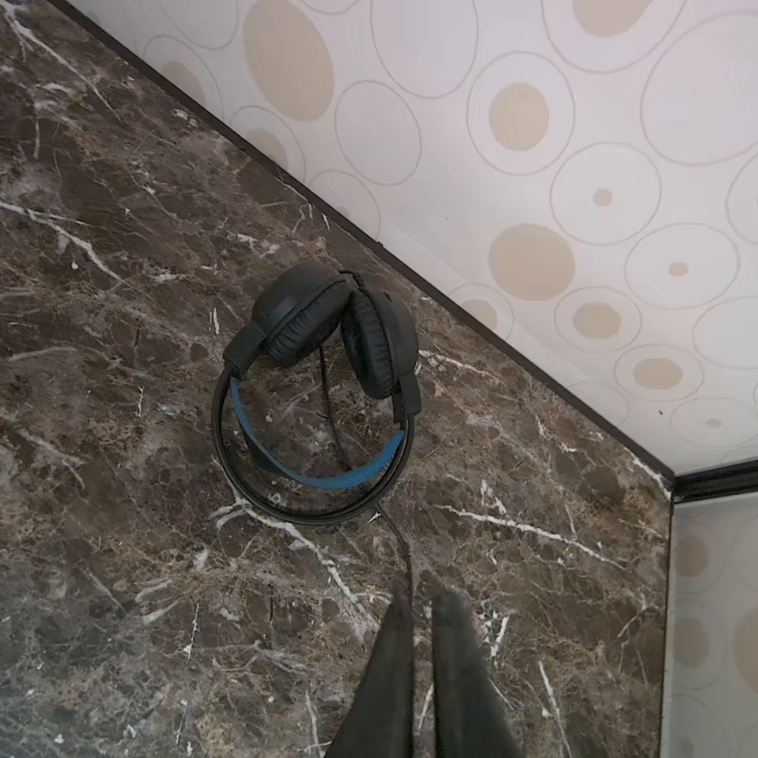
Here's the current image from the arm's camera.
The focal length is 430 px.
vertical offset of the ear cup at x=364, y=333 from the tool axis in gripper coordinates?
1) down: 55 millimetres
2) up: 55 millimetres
1
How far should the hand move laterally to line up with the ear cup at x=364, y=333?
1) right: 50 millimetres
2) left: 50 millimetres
2
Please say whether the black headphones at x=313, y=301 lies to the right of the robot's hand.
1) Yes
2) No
2
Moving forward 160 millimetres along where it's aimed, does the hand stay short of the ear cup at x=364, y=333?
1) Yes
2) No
1
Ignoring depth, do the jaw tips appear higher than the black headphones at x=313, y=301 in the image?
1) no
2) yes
1
